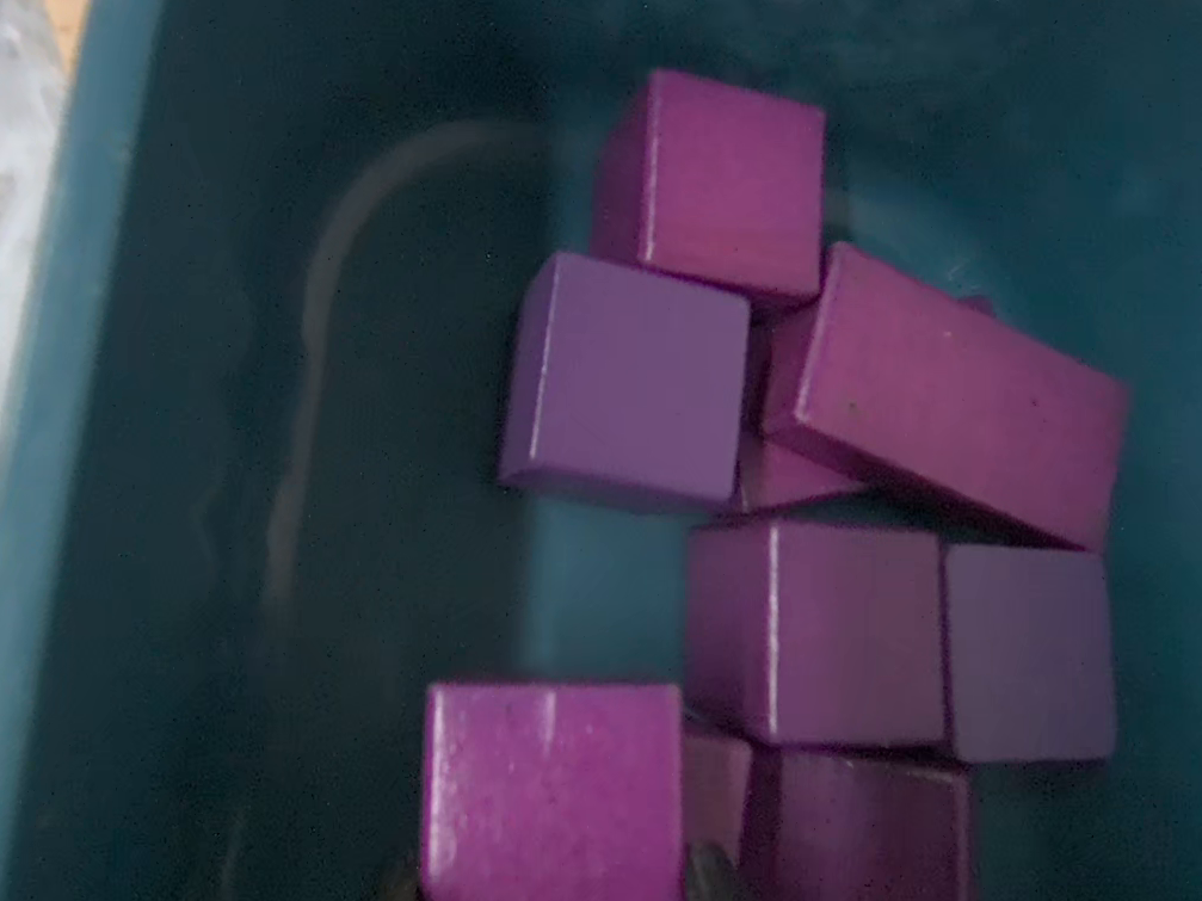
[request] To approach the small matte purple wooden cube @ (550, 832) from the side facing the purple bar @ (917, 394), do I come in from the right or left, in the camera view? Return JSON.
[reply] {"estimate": "right"}
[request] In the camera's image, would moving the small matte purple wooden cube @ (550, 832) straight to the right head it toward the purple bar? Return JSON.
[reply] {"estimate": "yes"}
